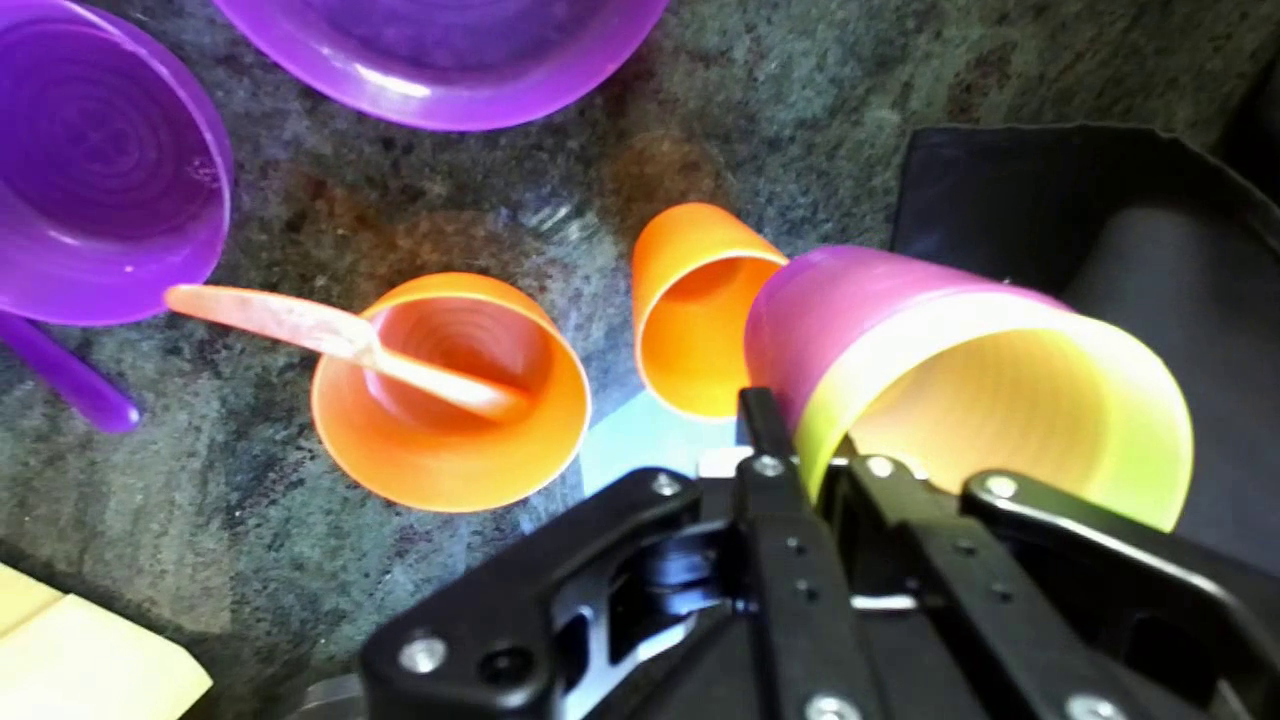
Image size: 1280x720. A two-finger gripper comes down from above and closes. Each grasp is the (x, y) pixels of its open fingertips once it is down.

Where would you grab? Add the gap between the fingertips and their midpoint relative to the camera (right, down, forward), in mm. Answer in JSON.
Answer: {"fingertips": [[441, 405], [455, 322]], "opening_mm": 49, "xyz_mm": [-96, 1, 359]}

